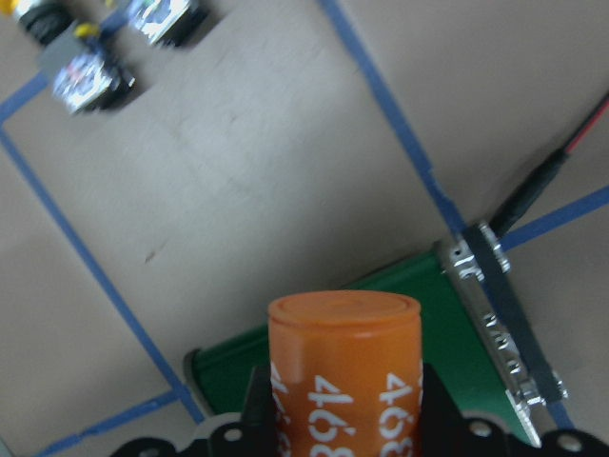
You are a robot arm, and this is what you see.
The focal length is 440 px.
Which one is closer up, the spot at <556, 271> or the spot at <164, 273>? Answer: the spot at <556, 271>
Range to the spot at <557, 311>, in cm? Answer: 28.2 cm
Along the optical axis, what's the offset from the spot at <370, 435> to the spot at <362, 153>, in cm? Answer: 15.6 cm
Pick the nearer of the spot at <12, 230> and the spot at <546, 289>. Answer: the spot at <546, 289>
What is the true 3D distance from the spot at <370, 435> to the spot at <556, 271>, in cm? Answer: 20.8 cm
